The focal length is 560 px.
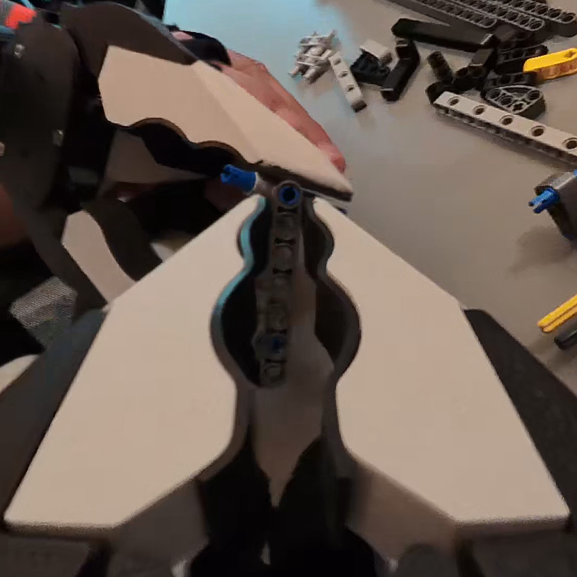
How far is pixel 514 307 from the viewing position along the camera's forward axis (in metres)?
0.199

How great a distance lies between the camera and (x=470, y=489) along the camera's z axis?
6.8cm

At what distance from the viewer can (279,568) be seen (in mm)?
192

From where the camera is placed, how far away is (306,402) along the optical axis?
0.732ft

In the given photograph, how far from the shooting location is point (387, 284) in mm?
101

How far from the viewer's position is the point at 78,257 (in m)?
0.211

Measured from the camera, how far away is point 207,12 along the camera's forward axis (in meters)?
0.495

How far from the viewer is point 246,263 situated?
4.21 inches
